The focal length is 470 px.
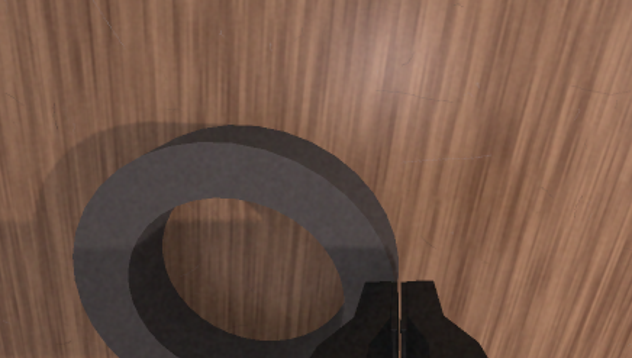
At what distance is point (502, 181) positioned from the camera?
0.542 feet

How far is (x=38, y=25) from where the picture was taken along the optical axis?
184mm

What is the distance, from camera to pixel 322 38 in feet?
0.54

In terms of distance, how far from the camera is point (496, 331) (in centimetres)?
18.6

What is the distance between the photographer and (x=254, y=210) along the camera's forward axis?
7.49 inches

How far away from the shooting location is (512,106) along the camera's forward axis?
0.16 metres
